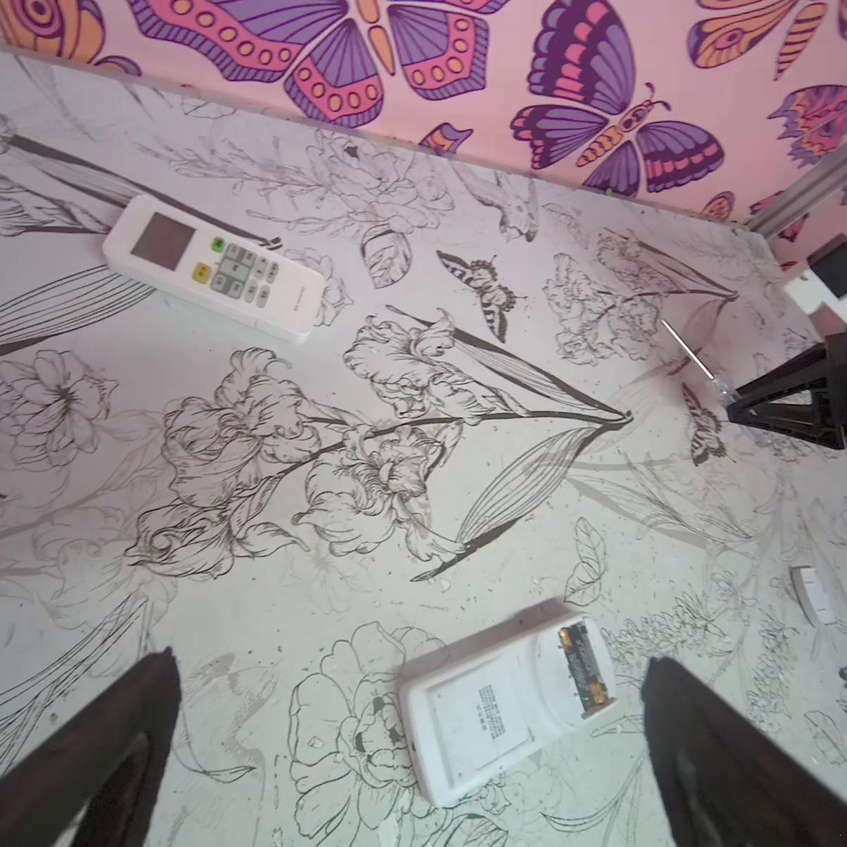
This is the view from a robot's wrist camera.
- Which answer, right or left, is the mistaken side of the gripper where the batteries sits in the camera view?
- left
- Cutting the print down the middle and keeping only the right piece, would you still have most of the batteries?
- yes
